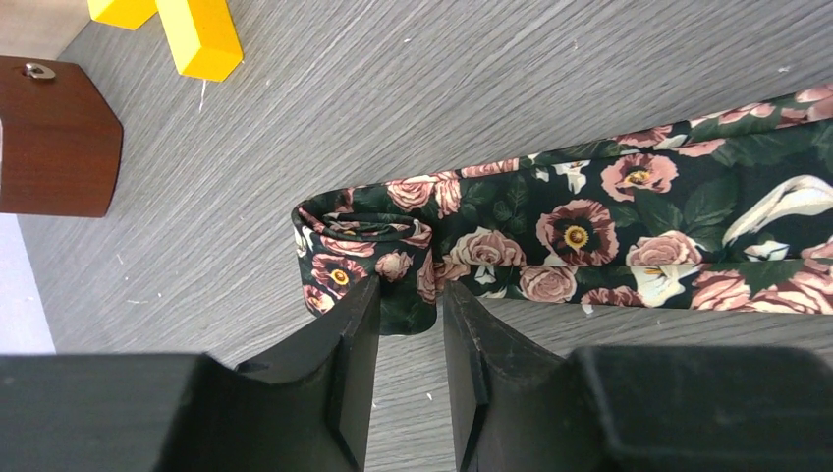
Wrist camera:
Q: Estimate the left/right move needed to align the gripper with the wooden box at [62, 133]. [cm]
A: It's 24.0cm to the left.
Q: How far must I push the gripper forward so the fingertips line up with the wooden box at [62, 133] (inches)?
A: I'd say 6.3in.
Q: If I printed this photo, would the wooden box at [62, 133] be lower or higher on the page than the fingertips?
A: In the photo, the wooden box at [62, 133] appears higher than the fingertips.
